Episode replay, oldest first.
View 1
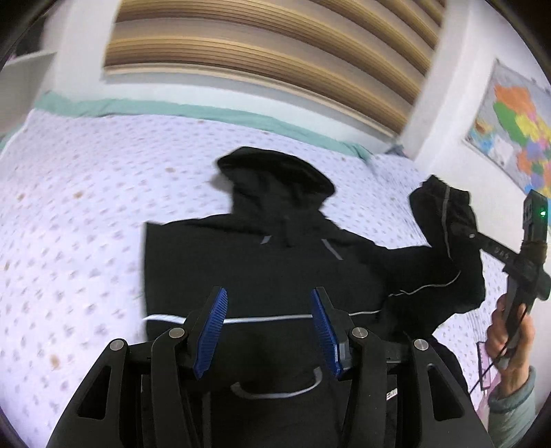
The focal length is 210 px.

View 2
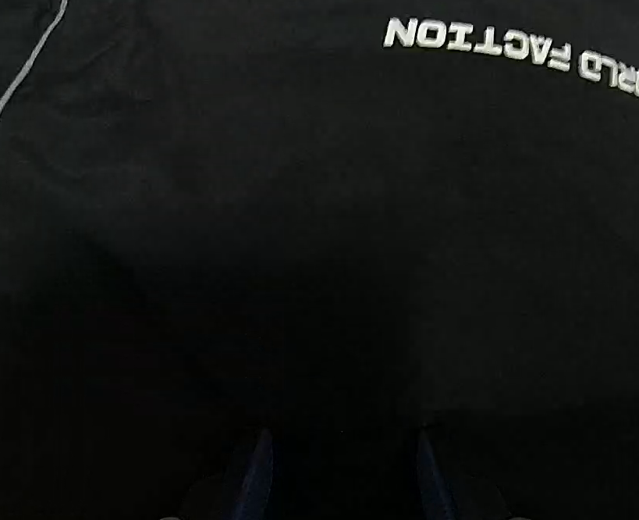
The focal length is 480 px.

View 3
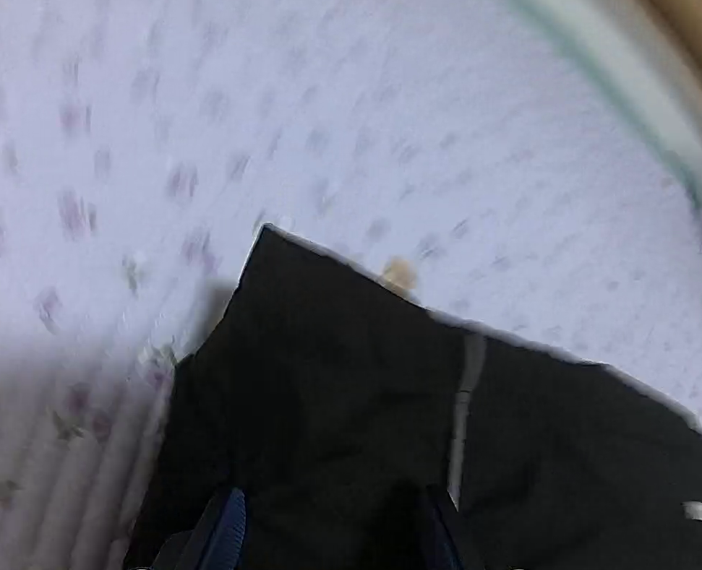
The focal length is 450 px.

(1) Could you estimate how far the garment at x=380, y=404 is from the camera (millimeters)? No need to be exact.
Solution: about 137 millimeters
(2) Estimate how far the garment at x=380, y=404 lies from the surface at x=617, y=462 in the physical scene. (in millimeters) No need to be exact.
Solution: about 103 millimeters
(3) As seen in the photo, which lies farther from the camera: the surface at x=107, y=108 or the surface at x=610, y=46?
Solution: the surface at x=610, y=46
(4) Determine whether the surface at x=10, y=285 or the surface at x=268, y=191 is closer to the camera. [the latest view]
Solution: the surface at x=10, y=285
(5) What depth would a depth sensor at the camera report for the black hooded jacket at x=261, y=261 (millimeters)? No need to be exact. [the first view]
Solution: about 326 millimeters
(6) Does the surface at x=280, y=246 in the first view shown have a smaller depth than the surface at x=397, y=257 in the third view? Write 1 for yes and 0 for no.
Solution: 0
